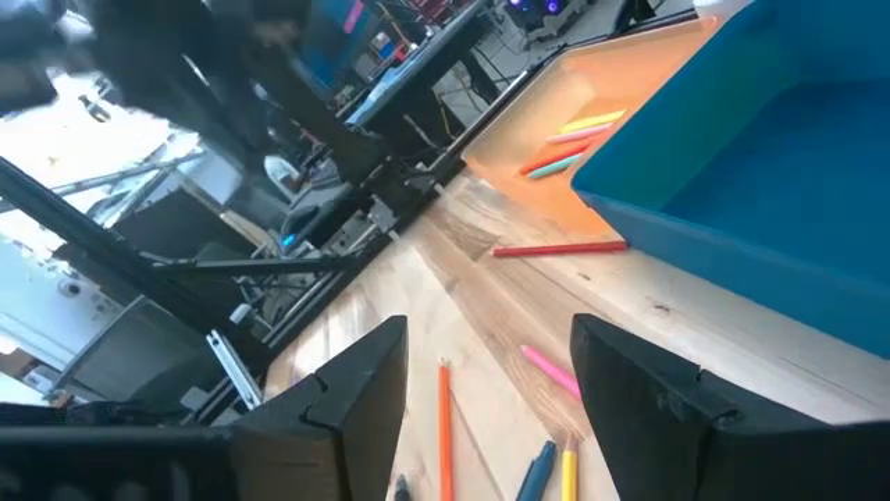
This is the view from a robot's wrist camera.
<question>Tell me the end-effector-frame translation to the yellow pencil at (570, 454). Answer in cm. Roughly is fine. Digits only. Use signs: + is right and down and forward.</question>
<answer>6, 14, 10</answer>
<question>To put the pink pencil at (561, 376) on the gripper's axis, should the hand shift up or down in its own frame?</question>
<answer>down</answer>
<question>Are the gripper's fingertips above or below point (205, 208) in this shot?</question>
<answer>Below.</answer>
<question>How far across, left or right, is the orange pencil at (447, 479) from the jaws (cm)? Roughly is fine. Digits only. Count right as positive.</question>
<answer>-1</answer>
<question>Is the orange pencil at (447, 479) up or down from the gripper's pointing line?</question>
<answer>down</answer>
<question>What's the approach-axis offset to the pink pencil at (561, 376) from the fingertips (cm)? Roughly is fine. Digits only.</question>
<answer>15</answer>
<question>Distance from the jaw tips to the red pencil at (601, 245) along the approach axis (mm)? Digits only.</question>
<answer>242</answer>
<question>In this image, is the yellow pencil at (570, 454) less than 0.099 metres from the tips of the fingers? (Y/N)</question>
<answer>N.</answer>
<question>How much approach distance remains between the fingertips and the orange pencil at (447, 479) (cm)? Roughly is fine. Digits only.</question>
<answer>13</answer>
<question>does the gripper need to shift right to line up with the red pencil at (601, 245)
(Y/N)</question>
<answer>Y.</answer>
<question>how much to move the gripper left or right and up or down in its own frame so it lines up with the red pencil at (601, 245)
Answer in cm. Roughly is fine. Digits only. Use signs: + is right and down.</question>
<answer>11, 6</answer>
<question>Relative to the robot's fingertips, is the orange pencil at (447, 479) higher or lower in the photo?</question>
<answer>Lower.</answer>
